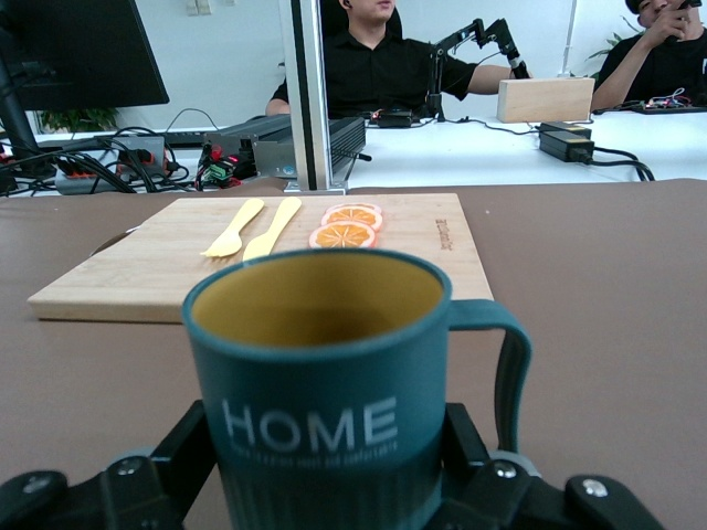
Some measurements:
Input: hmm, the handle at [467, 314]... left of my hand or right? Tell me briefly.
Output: Should be right.
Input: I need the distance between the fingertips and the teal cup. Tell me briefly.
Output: Around 3.2 inches to the teal cup.
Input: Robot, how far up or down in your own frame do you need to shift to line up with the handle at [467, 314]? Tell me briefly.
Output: Roughly 2.0 inches up.
